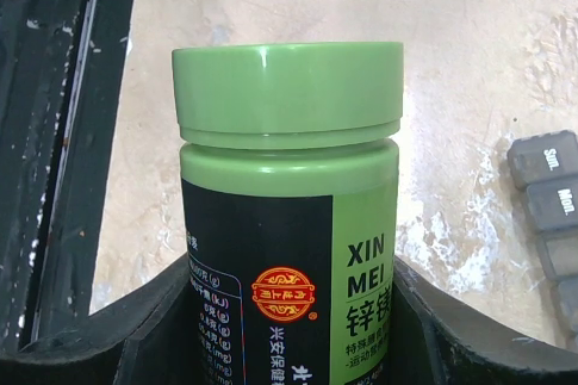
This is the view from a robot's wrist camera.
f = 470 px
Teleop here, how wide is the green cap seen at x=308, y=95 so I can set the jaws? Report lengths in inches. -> 0.7 inches
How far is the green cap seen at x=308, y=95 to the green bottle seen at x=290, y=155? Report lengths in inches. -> 0.4 inches
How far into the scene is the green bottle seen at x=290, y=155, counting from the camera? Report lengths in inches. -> 3.4 inches
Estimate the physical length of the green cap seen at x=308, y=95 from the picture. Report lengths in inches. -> 1.8 inches
